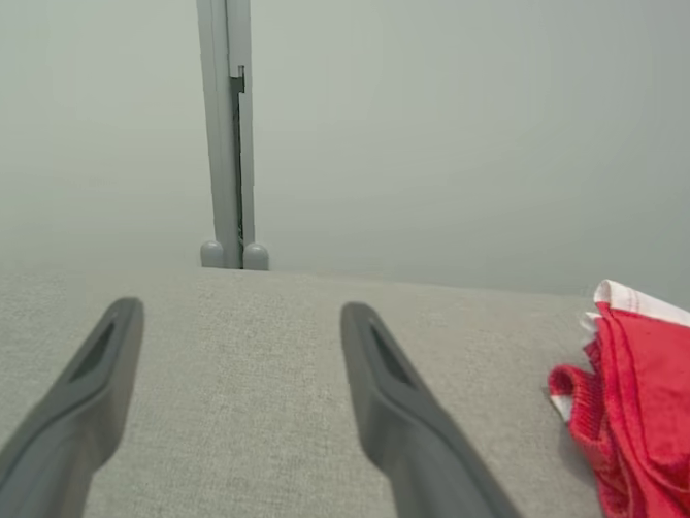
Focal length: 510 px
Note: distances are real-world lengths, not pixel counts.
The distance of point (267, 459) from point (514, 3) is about 565 mm.
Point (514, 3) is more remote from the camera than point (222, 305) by 205 mm.
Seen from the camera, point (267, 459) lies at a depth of 262 mm.
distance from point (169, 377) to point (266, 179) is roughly 450 mm
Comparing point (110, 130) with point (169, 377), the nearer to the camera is point (169, 377).
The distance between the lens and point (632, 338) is 304 mm.
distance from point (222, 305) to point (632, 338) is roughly 274 mm
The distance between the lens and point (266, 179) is 718 mm.
